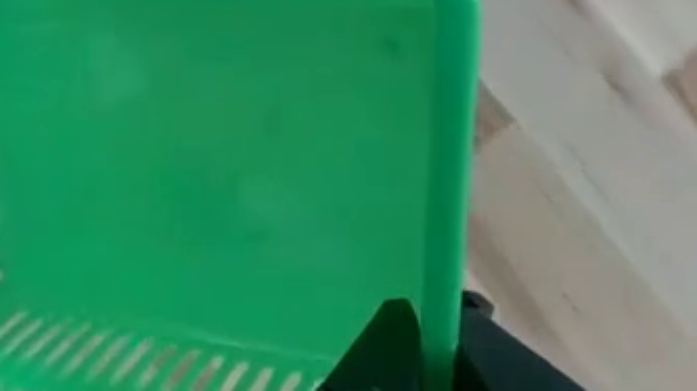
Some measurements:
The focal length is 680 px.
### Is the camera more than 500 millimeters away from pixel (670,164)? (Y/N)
N

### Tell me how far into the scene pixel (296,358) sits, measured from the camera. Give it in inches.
7.0 inches

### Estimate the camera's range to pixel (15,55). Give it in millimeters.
173 millimeters

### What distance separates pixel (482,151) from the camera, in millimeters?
236 millimeters

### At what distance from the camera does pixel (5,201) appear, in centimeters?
18.9 centimeters

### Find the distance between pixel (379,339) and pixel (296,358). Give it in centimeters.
9.4 centimeters

